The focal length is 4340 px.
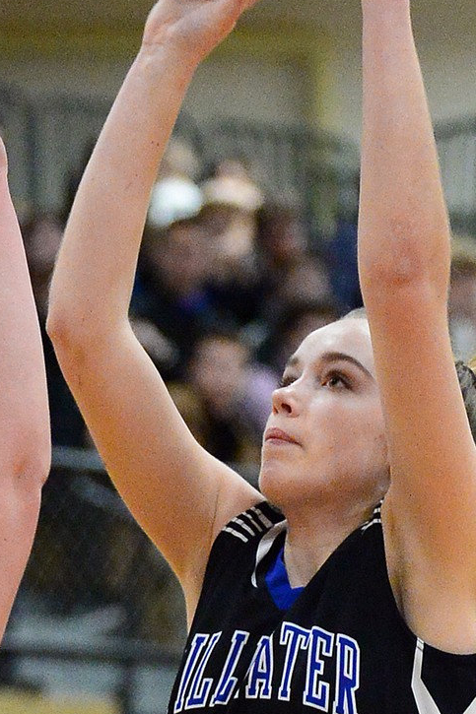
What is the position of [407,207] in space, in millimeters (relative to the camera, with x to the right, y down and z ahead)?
(212, -188, 5455)

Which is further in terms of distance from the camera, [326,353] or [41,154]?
[41,154]

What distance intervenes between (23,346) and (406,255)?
1.62 feet

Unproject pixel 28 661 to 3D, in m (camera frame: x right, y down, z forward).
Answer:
(-0.84, 1.21, 17.29)

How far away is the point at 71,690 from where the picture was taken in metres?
17.2

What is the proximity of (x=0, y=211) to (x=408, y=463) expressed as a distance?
628 millimetres

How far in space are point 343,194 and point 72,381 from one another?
24199 millimetres

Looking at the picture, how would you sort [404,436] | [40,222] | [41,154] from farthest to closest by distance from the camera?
[41,154]
[40,222]
[404,436]

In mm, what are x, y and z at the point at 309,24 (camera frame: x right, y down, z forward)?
(539, -2493, 32665)

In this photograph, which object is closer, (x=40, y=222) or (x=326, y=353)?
(x=326, y=353)

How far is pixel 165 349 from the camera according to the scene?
20987 millimetres

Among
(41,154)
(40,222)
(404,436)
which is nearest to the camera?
(404,436)

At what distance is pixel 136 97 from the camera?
6.26 m

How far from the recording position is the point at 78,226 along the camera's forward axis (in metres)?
6.22

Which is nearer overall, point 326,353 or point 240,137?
point 326,353

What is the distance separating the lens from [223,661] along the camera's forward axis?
18.9 feet

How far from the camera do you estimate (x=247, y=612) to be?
5858 mm

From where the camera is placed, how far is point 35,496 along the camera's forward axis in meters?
5.38

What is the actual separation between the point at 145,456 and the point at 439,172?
0.89m

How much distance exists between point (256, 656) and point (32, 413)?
0.52 m

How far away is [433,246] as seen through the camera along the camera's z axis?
5468 mm

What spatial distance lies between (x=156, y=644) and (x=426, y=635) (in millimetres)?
11247

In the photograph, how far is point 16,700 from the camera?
17408 mm
